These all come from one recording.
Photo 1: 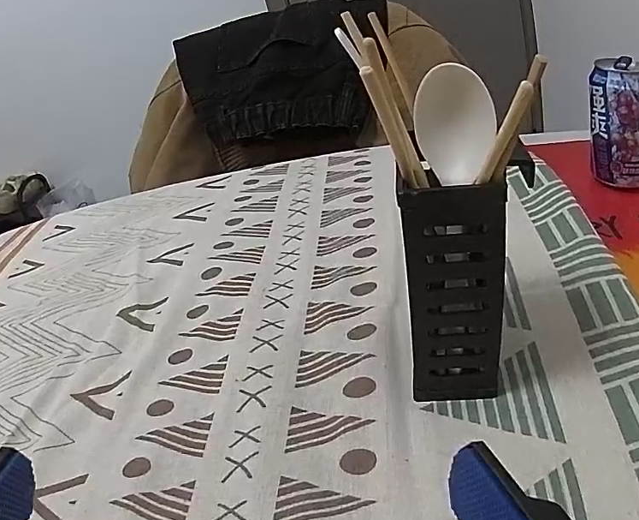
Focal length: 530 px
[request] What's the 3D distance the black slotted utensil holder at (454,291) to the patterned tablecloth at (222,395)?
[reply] The vector from the black slotted utensil holder at (454,291) to the patterned tablecloth at (222,395) has a length of 15.3 centimeters.
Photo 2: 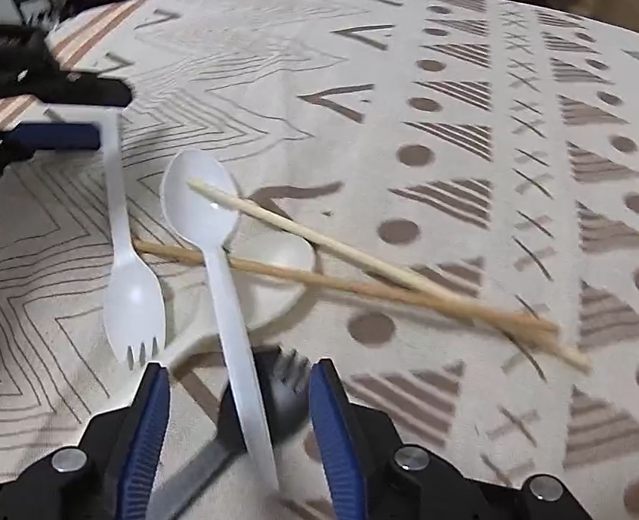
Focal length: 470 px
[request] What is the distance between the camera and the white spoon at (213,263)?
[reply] The camera's distance to the white spoon at (213,263) comes out to 18.4 centimeters.
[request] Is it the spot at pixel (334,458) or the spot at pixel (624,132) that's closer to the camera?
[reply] Between the spot at pixel (624,132) and the spot at pixel (334,458), the nearer to the camera turns out to be the spot at pixel (334,458).
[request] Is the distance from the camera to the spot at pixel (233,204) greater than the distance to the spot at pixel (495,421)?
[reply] yes
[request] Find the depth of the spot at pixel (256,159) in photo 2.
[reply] Looking through the camera, the spot at pixel (256,159) in photo 2 is about 23.2 centimeters away.
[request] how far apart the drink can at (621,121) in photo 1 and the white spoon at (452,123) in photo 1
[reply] The real-world distance between the drink can at (621,121) in photo 1 and the white spoon at (452,123) in photo 1 is approximately 29.1 centimeters.
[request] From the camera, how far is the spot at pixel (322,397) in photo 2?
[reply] From where the picture was taken, the spot at pixel (322,397) in photo 2 is about 11.2 centimeters away.
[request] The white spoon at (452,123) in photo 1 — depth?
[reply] Along the camera's viewing axis, the white spoon at (452,123) in photo 1 is 21.8 centimeters out.
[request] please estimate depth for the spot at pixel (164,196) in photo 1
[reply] Relative to the camera, the spot at pixel (164,196) in photo 1 sits at a depth of 60.3 centimeters.
